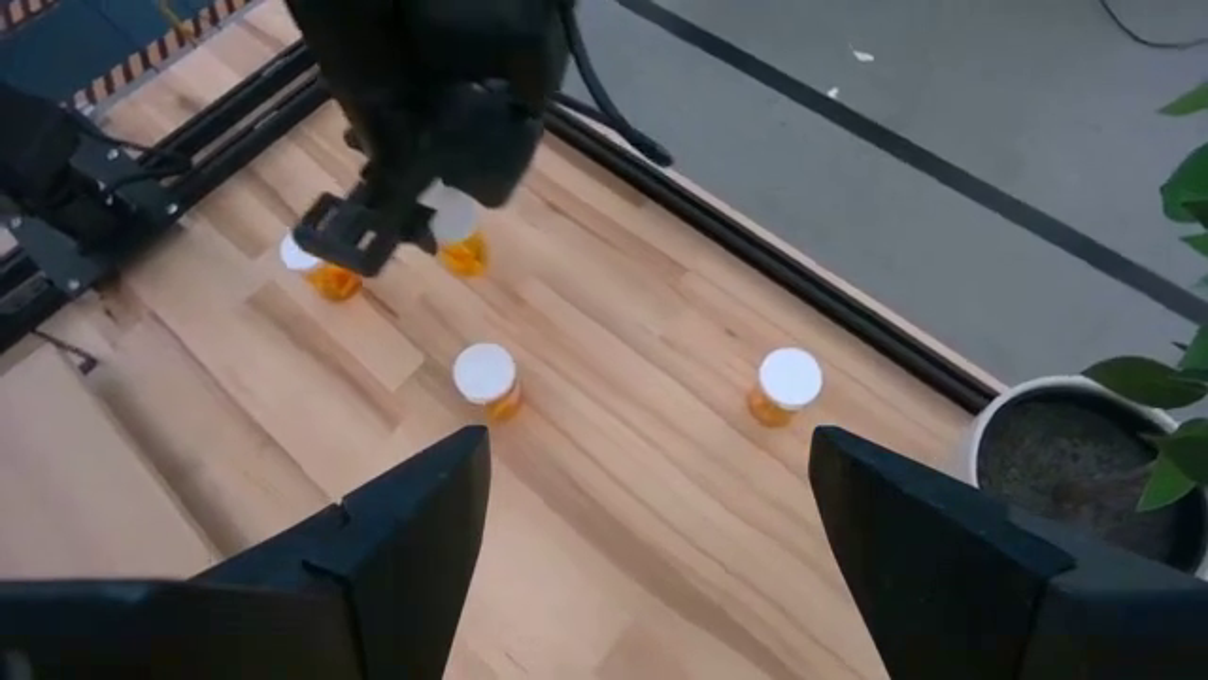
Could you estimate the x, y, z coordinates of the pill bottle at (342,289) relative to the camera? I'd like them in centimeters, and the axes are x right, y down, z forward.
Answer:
-23.3, -4.9, 55.4
